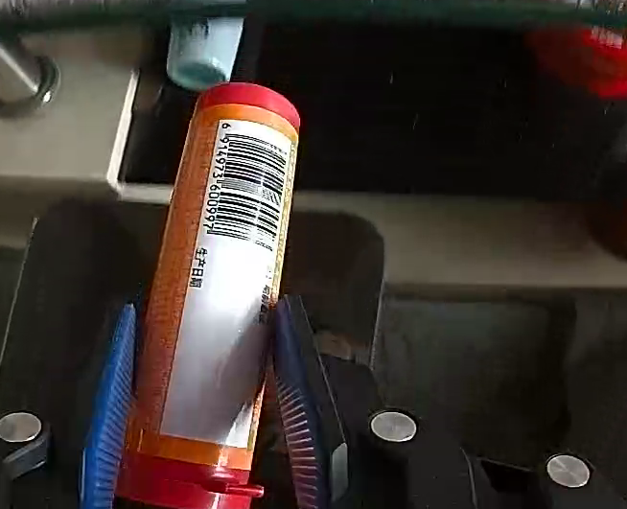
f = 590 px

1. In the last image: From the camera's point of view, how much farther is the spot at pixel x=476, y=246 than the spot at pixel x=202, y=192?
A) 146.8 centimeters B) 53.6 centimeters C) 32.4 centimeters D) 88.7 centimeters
C)
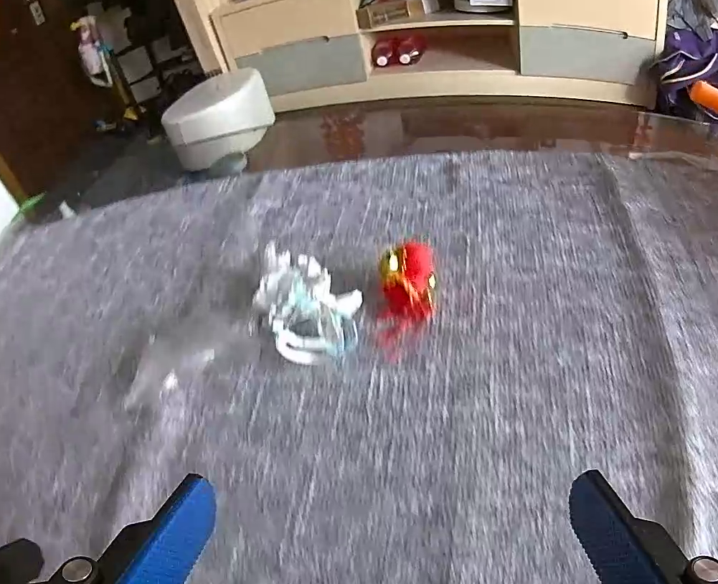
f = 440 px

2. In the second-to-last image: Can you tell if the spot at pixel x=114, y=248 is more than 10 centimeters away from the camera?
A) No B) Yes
B)
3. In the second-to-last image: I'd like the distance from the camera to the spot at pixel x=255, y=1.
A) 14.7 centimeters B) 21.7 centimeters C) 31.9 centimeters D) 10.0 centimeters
A)
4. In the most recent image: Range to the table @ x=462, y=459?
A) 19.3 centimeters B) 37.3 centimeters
A)
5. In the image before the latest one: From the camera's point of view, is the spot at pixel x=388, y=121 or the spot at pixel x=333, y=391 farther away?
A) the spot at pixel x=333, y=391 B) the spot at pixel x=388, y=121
B)
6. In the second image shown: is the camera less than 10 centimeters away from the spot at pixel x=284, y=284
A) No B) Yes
A)
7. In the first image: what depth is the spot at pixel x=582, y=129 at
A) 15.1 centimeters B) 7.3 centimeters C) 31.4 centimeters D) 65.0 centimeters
C)
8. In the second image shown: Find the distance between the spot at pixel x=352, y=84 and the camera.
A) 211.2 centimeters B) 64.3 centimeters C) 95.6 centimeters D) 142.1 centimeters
D)
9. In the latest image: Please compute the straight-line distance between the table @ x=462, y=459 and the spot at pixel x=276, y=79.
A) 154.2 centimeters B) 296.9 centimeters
A)
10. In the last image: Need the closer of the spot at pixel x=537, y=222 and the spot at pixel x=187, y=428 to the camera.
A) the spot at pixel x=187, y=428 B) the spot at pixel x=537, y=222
A)
